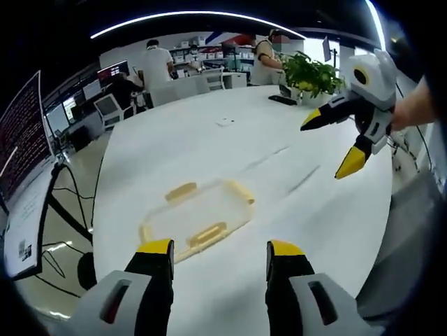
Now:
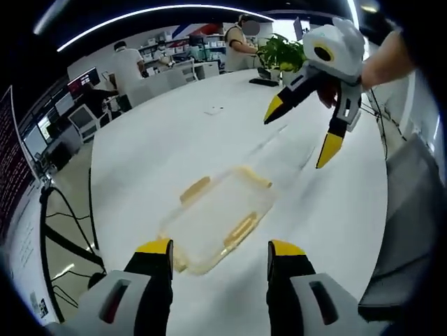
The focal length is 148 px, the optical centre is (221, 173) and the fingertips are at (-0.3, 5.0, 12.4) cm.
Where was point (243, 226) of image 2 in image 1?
[209, 232]
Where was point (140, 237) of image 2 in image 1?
[127, 224]
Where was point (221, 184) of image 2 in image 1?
[208, 192]
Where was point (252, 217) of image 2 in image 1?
[221, 226]
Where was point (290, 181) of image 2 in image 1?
[275, 201]
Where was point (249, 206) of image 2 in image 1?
[226, 216]
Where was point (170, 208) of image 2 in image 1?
[158, 204]
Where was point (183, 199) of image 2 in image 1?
[169, 198]
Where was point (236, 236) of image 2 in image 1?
[201, 240]
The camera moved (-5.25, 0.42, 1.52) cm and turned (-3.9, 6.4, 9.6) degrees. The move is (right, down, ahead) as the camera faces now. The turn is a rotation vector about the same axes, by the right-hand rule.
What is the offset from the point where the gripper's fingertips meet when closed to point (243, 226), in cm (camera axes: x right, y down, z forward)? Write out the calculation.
Match in image 1: (209, 232)
Lens distortion: small
Corrected for the turn = (209, 232) rotated by (3.9, -6.4, -9.6) degrees = (202, 224)
Shift in x = 202 − 243 = -41 px
Pixels from centre = 202 − 221 = -19 px
Depth = (focal length × move right − pixels from centre × move ahead) ÷ shift = (148 × (-5.25) − (-19) × 1.52) ÷ (-41) = (-777 − (-28.88)) ÷ (-41) = -748.12 ÷ (-41) = 18.2 cm
Right of the camera ≈ 2.8 cm
Down from the camera ≈ 6.8 cm
From the fingertips = (right, down, depth) − fingertips = (2.8, 6.8, 18.2) − (-0.3, 5.0, 12.4) = (3.1, 1.8, 5.8) cm
Would the fingertips close on that exact spot? no
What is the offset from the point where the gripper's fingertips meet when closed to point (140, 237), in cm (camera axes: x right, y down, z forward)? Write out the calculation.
Match in image 1: (127, 224)
Lens distortion: too large to triangulate
Depth by eye ≈ 20.6 cm
Right of the camera ≈ -13.8 cm
Down from the camera ≈ 10.8 cm
From the fingertips = (right, down, depth) − fingertips = (-13.8, 10.8, 20.6) − (-0.3, 5.0, 12.4) = (-13.5, 5.8, 8.2) cm
Would the fingertips close on that exact spot? no
